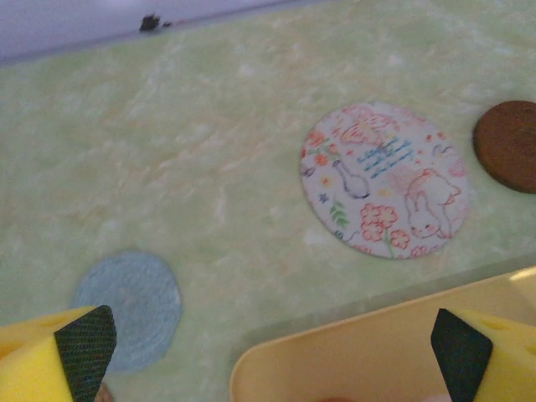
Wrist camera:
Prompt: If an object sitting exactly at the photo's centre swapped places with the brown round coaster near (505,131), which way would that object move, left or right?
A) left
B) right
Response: B)

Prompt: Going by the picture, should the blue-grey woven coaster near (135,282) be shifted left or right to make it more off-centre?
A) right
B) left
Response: B)

